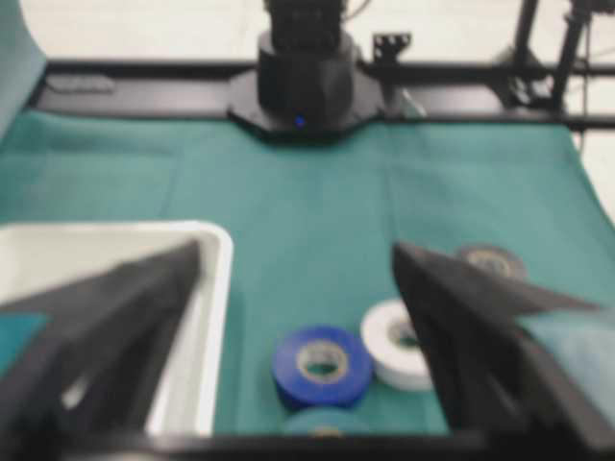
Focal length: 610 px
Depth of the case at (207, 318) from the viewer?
Around 48.6 cm.
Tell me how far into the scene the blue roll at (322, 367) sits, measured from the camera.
Around 48.6 cm.
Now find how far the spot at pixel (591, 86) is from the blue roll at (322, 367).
Around 70.7 cm.
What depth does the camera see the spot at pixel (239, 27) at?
Around 294.1 cm.
